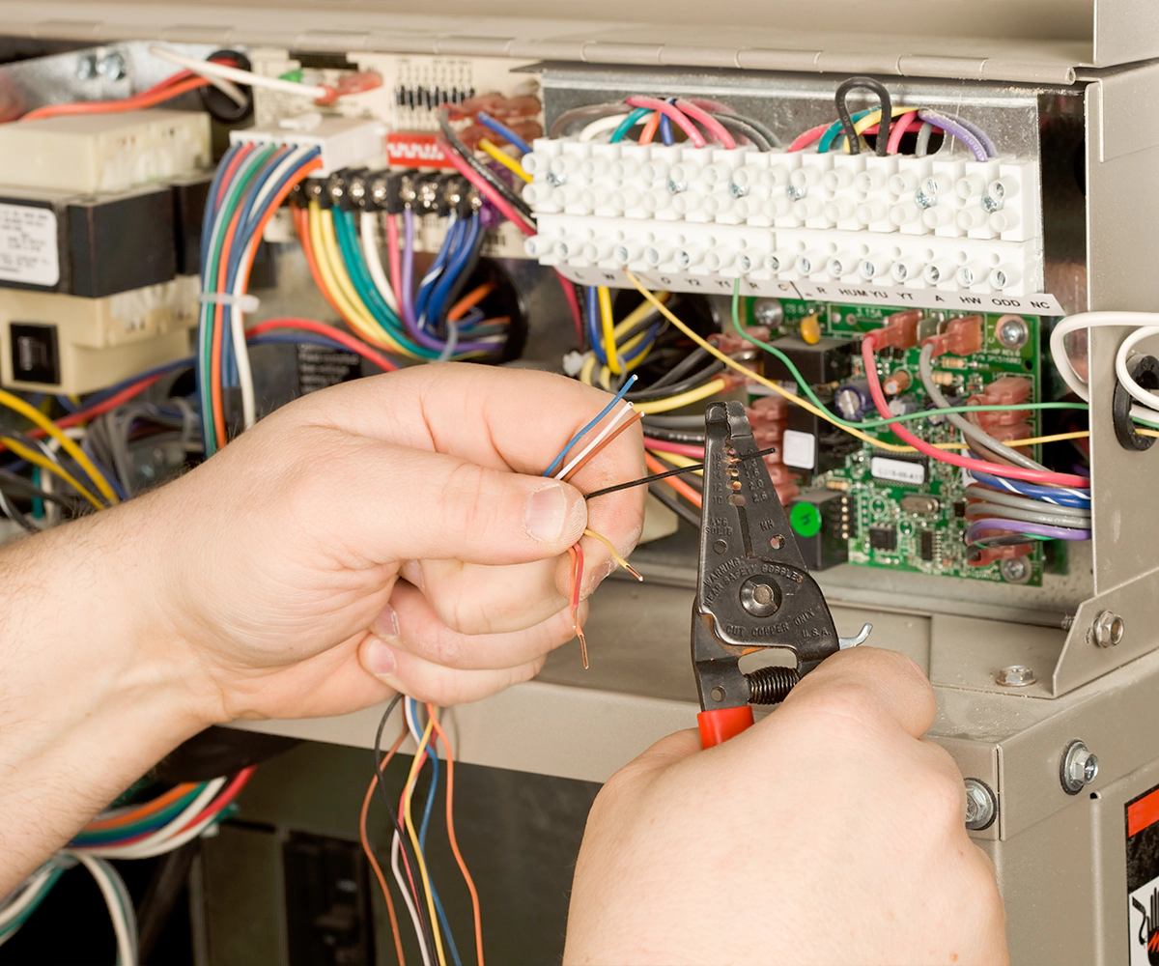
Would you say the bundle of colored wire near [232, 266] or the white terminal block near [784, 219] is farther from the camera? bundle of colored wire
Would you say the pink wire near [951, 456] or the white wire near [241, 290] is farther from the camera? white wire
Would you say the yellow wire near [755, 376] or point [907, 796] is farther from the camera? yellow wire near [755, 376]
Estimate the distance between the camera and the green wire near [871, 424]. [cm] 71.5
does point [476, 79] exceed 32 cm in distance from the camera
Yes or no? yes
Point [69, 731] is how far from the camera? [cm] 74.0
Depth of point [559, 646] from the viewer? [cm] 74.2
